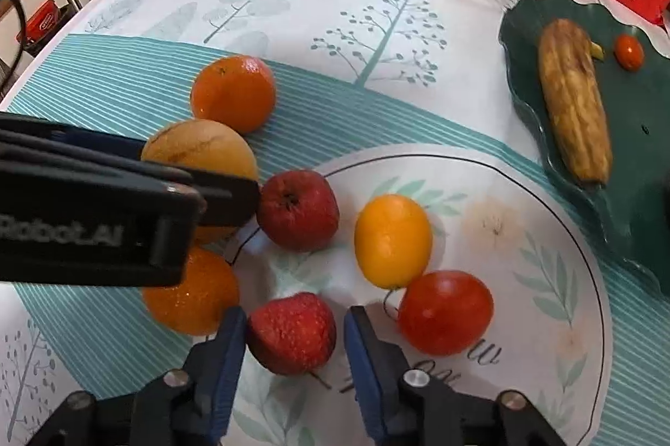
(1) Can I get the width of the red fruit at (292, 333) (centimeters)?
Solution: 3.1 centimetres
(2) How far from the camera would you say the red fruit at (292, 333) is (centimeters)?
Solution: 10.6 centimetres
